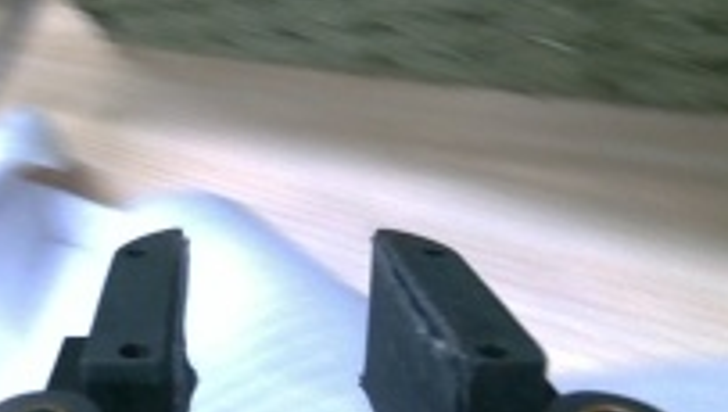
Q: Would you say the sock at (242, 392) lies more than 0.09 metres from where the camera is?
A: Yes.
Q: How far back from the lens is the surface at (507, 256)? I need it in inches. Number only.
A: 6.4
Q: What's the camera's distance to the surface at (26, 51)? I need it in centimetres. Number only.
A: 28.3
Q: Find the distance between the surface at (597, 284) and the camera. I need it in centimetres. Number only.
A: 15.3
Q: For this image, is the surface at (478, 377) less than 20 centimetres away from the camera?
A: Yes.
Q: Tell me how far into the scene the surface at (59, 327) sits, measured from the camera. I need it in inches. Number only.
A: 7.4
